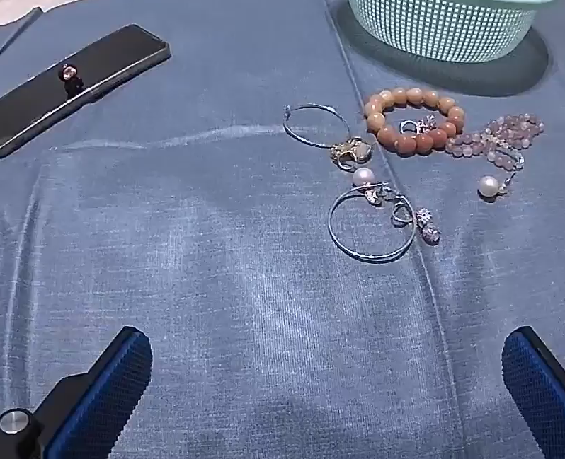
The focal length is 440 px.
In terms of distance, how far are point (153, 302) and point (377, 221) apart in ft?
0.383

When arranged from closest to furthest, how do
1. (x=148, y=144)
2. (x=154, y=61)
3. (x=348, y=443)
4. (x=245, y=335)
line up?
1. (x=348, y=443)
2. (x=245, y=335)
3. (x=148, y=144)
4. (x=154, y=61)

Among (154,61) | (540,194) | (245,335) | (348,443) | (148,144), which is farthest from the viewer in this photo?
(154,61)

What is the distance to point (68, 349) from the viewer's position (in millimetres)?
179

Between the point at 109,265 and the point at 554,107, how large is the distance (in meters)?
0.330

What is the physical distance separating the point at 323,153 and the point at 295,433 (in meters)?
0.155

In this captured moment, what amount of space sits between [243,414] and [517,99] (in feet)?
0.956

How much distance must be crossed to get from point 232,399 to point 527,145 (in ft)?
0.781

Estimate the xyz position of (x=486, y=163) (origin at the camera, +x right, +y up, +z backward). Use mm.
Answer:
(123, 40, -243)

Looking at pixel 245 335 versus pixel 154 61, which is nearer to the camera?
pixel 245 335

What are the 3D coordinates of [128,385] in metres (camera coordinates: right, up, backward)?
(-0.039, -0.039, -0.099)

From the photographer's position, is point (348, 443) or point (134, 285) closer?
point (348, 443)

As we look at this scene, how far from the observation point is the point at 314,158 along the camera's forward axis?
24.8cm

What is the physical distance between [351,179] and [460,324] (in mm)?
99

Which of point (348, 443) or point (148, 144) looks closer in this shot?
point (348, 443)

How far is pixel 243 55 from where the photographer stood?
32.5 centimetres

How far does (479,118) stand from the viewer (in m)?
0.277

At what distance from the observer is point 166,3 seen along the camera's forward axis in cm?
40.1

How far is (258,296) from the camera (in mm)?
193

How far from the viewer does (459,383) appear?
0.545 feet

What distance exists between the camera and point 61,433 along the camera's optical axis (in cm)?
6.9

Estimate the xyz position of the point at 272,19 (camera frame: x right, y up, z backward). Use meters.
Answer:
(-0.012, 0.189, -0.363)

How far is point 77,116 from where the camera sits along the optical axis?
0.945 ft
